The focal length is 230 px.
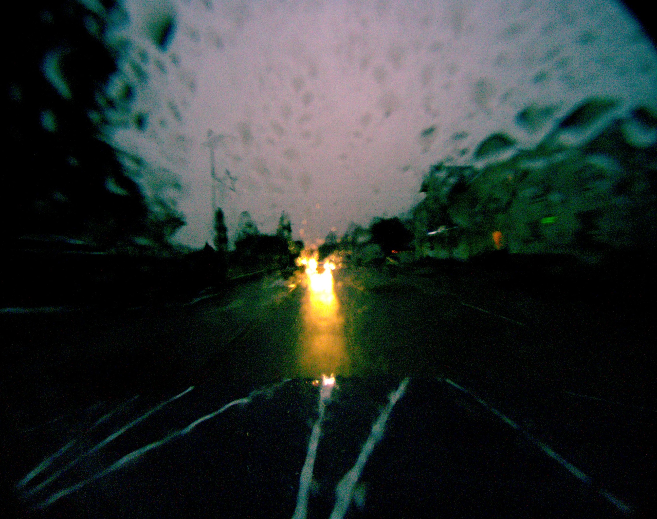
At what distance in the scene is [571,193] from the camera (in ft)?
49.0

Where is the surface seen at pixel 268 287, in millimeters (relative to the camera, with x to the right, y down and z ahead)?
(-3855, 1579, 14463)

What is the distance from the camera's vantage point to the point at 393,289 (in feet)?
40.9

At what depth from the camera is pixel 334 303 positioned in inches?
352

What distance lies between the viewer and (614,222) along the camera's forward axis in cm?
1283

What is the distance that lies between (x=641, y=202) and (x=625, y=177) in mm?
1548

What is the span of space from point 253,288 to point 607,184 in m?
21.1

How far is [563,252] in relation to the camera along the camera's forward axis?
1537 cm

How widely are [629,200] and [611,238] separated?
2.06 meters

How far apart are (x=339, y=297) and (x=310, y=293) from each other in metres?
1.90

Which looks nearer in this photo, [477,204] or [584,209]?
[584,209]

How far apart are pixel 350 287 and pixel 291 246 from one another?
151 ft

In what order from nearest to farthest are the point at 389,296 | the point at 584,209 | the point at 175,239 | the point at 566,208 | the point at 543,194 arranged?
the point at 175,239 < the point at 389,296 < the point at 584,209 < the point at 566,208 < the point at 543,194

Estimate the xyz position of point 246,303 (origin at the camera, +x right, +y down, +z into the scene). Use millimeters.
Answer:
(-3304, 1647, 9155)

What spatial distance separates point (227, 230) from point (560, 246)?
22774 mm

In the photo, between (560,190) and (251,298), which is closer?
(251,298)

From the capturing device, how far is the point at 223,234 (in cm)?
1581

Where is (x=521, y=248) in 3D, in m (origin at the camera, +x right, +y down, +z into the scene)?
(15.31, -1.06, 18.43)

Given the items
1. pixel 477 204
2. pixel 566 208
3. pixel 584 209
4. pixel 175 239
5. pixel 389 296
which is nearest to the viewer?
pixel 175 239

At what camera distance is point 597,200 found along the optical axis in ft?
44.2

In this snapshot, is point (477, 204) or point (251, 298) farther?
point (477, 204)

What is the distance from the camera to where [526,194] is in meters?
17.9

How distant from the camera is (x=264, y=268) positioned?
24.3m
